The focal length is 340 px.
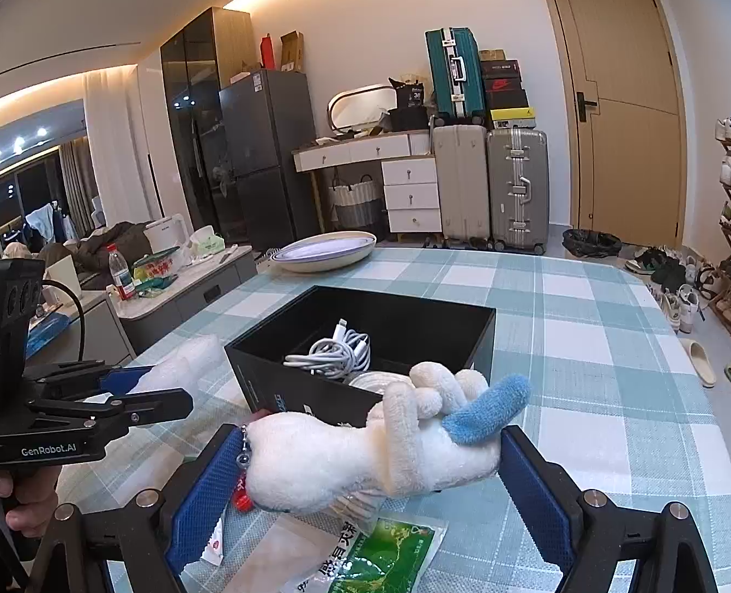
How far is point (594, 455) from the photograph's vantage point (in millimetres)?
178

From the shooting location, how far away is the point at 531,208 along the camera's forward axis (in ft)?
5.537

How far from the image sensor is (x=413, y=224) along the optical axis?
210.2 centimetres

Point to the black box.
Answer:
(470,334)

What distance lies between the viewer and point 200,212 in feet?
9.847

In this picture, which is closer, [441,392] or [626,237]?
[441,392]

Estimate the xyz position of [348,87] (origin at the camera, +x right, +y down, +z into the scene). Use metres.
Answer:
(-0.141, -1.652, 2.252)

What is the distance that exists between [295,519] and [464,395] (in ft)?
0.498

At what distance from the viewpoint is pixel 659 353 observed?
0.255 m

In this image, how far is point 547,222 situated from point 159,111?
3577mm

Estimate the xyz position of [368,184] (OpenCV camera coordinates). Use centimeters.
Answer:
(2.0, -76.0, 218.5)

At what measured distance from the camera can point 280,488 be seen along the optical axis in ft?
0.278

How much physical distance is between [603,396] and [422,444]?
238mm

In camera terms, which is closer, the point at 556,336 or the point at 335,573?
the point at 335,573

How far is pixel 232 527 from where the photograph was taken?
0.170 m

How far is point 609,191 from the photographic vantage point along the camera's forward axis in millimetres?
1788

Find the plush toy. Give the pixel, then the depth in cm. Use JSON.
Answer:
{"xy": [372, 448], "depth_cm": 9.6}

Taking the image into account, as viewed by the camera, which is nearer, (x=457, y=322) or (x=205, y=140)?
(x=457, y=322)

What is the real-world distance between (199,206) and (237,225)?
1.900ft
